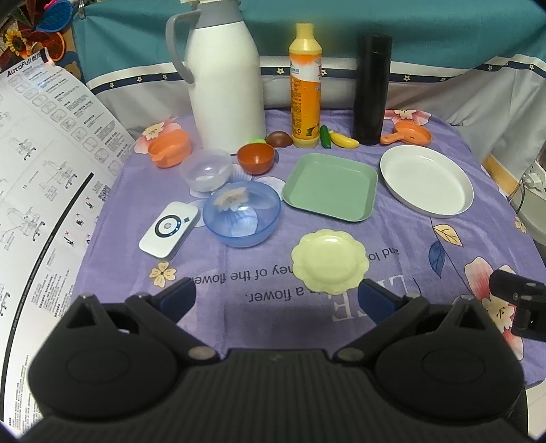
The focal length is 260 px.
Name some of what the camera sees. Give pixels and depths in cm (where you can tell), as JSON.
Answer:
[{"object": "orange toy pan", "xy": [407, 135], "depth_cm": 50.0}, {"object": "big white plate", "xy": [426, 181], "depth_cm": 40.0}, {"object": "white jug", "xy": [225, 75], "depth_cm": 37.1}, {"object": "white gadget", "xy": [169, 229], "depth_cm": 34.9}, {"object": "orange cup", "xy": [169, 149]}, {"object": "clear bowl", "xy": [205, 169]}]

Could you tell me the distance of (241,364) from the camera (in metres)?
0.056

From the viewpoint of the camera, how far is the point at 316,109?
42.4cm

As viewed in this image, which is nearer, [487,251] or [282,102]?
[487,251]

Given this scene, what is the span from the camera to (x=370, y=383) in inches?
1.89

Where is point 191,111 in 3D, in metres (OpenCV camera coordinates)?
(-0.210, -0.270, 0.574)

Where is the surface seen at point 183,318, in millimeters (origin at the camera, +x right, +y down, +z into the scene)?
(-110, 121, 276)

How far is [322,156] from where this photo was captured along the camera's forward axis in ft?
1.459

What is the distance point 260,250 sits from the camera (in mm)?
334

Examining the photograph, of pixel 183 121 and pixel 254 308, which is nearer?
pixel 254 308

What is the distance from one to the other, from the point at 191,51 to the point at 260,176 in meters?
0.256

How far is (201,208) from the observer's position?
39.7cm

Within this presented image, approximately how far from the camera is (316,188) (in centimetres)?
40.6

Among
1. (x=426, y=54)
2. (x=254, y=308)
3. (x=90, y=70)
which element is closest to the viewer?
(x=254, y=308)

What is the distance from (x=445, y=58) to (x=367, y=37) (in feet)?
0.648

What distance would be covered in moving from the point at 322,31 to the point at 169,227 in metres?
0.442

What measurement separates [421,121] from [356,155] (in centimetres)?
26.9

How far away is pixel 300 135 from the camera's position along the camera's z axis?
46.1cm
